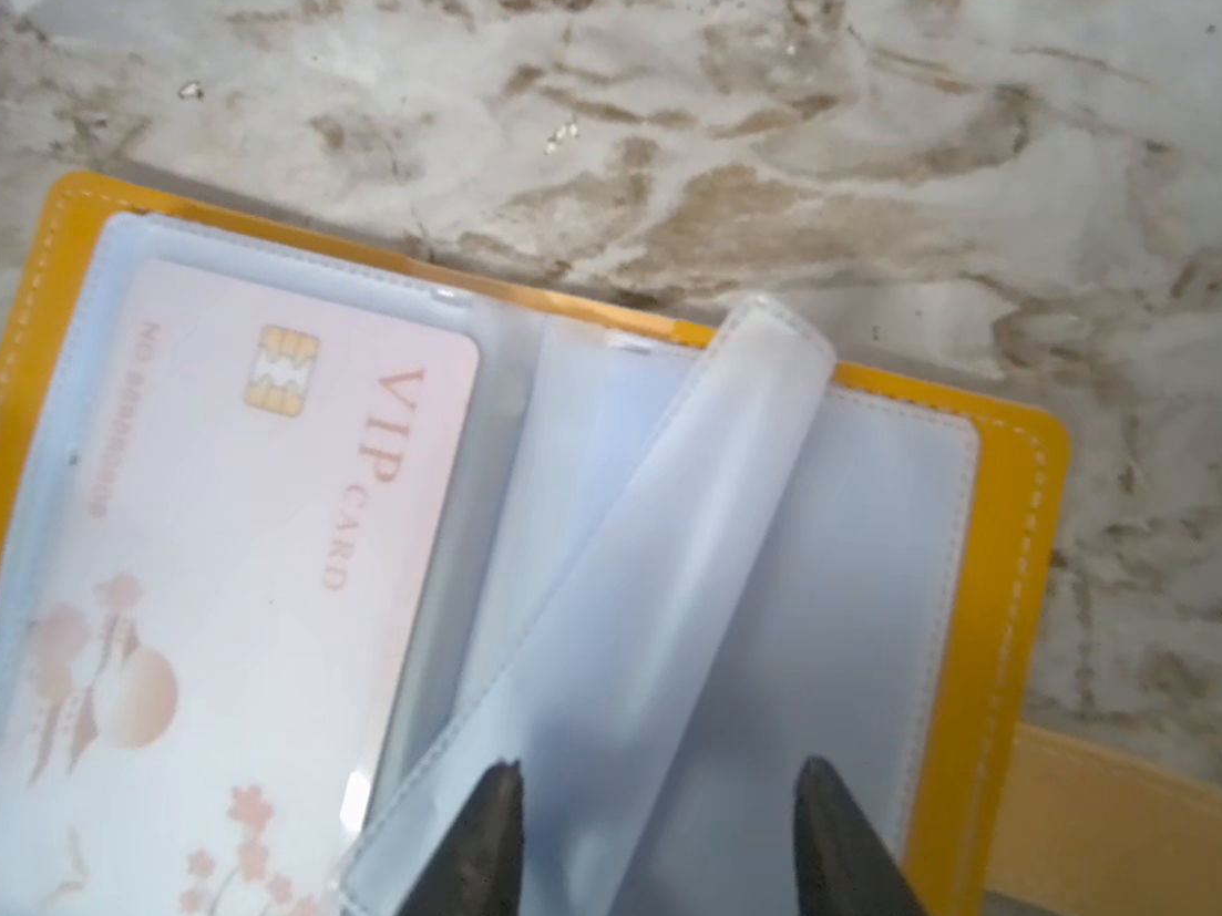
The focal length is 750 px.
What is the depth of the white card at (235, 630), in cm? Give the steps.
True size ≈ 5.4 cm
Edges: (43, 579), (399, 675)
Apparent size = √((399 − 43)² + (675 − 579)²) = 369 px
Distance from the camera = focal length × true size / apparent size = 750 × 5.4 / 369 = 11.0 cm
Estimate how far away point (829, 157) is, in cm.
11.9
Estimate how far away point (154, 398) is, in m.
0.107
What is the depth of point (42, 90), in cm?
12.7
